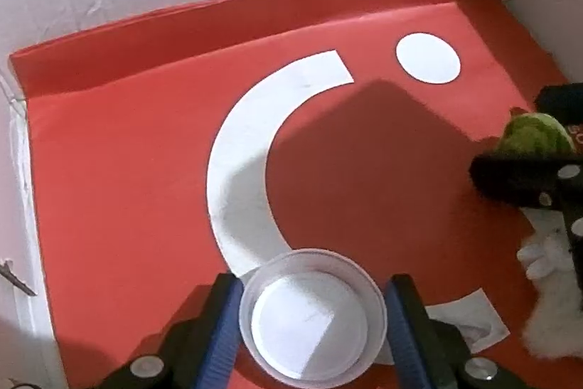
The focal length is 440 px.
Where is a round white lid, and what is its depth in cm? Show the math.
Position in the image: (310, 322)
Edge pixels: (250, 326), (367, 326)
Apparent span = 367 - 250 = 117 px
True span: about 3.4 cm
Distance = focal length * true span / apparent span = 440 * 3.4 / 117 = 12.8 cm
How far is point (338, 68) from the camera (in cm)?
18.7
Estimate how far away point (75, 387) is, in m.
0.106
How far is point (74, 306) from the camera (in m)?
0.119
